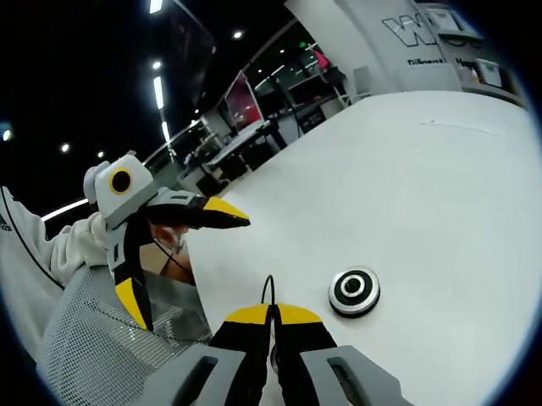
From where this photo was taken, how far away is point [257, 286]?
roughly 7.8 in
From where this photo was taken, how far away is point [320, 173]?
roughly 13.3 in
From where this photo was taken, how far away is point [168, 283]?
roughly 9.1 in
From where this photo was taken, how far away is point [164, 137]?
roughly 140.3 in
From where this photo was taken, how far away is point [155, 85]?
roughly 66.7 in
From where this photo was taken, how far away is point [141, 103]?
roughly 82.9 in
